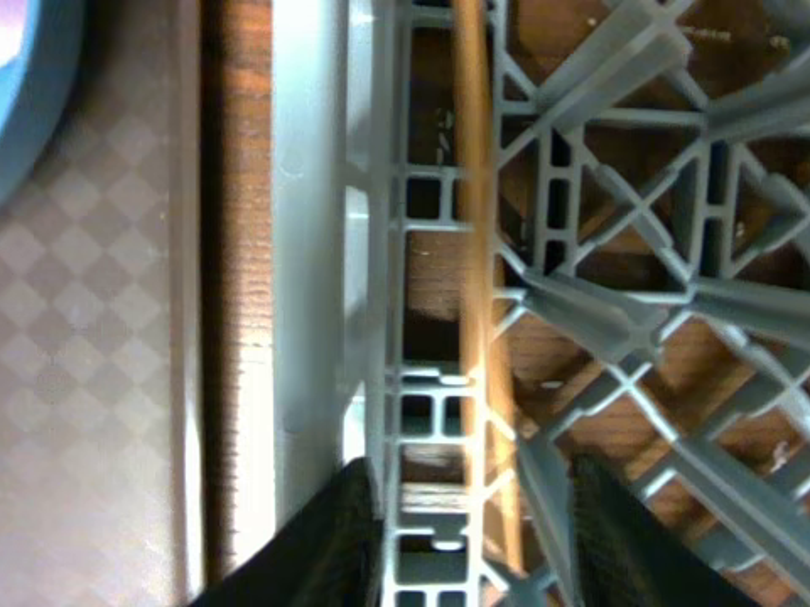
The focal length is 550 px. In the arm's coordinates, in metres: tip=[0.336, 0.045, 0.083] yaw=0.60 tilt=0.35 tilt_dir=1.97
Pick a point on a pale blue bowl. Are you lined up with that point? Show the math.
Pale blue bowl: at (17, 123)
Spot straight below the gripper: (444, 391)
Gap right in the picture ≈ -0.104 m
Gap up in the picture ≈ 0.073 m
Picture right, in the arm's axes = (cos(yaw), sin(yaw)) = (cos(0.60), sin(0.60)) = (0.825, 0.565)
Picture up, in the arm's axes = (-sin(yaw), cos(yaw)) = (-0.565, 0.825)
Move = gap right * picture right + gap up * picture up = -0.104 * (0.825, 0.565) + 0.073 * (-0.565, 0.825) = (-0.127, 0.001) m
Target = tip + move = (0.336, 0.045) + (-0.127, 0.001) = (0.209, 0.046) m
Length of the move = sqrt((-0.127)^2 + 0.001^2) = 0.127 m
Lined up (within 0.02 m)? 0.127 >= 0.02, so no
